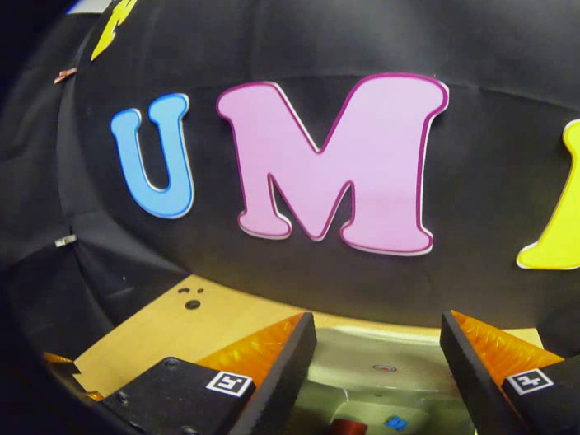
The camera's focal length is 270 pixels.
[INFO] estimated depth of point (163, 238): 72 cm
[INFO] straight-line distance point (245, 170) to point (332, 63): 23 cm
[INFO] point (290, 270) depth value: 55 cm
[INFO] point (564, 47) z-depth: 12 cm
